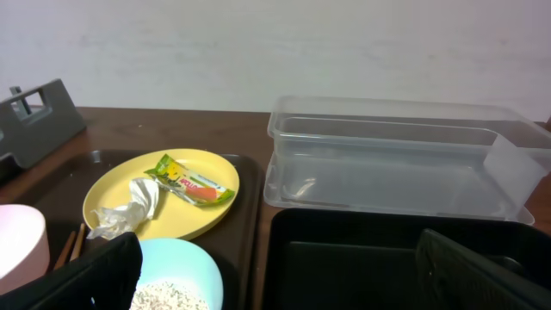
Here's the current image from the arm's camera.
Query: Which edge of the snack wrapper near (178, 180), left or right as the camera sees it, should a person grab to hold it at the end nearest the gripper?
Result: right
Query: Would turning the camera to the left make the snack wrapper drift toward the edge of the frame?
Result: no
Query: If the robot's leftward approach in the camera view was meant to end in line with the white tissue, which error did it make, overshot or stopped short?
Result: stopped short
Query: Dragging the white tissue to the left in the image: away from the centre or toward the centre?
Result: away from the centre
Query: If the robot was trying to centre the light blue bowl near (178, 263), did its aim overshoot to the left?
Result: no
